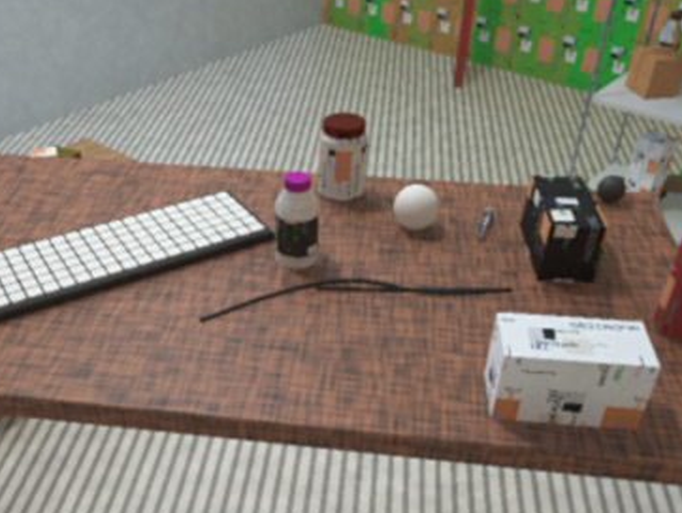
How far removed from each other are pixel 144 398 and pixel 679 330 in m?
0.559

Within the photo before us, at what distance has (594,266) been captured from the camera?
36.83 inches

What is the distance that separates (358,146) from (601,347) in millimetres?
455

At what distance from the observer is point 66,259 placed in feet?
3.010

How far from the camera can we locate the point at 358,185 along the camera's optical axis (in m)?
1.086

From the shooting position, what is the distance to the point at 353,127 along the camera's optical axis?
1041 mm

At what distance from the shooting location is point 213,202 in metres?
1.044

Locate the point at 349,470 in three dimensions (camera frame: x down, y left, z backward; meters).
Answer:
(0.485, -0.018, -1.746)

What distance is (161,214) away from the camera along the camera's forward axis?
101.4cm

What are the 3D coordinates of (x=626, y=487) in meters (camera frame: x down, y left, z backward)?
(0.513, -0.630, -1.750)

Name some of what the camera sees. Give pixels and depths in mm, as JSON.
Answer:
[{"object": "bottle", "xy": [296, 223], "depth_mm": 915}, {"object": "box", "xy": [569, 370], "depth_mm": 707}, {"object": "jar", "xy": [343, 157], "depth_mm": 1052}]

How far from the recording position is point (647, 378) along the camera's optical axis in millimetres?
707

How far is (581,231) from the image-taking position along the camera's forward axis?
910 millimetres
